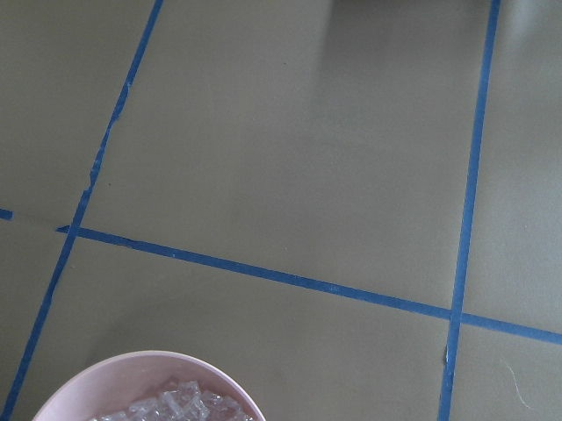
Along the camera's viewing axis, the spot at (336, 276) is 41.0 cm out.
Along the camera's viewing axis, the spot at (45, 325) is 40.8 cm out.
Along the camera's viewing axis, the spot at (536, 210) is 42.0 cm out.
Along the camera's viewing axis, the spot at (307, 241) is 42.0 cm out.
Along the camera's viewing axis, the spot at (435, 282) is 40.5 cm out.
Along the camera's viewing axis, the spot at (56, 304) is 41.2 cm out.
